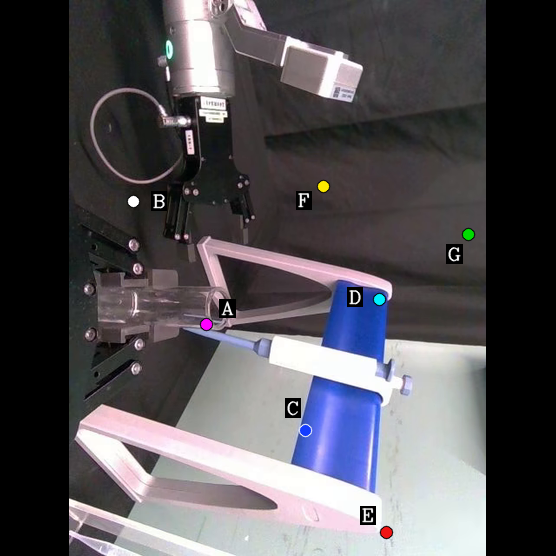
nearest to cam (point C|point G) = point C
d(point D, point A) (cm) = 35.3
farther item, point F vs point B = point F
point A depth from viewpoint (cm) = 13.7
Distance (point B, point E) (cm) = 65.0
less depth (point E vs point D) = point D
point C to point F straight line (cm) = 57.7
